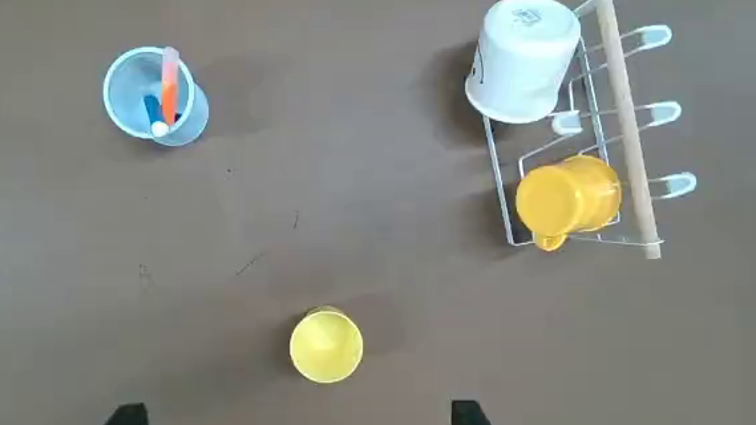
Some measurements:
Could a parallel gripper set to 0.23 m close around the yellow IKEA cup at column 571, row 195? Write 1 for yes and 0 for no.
1
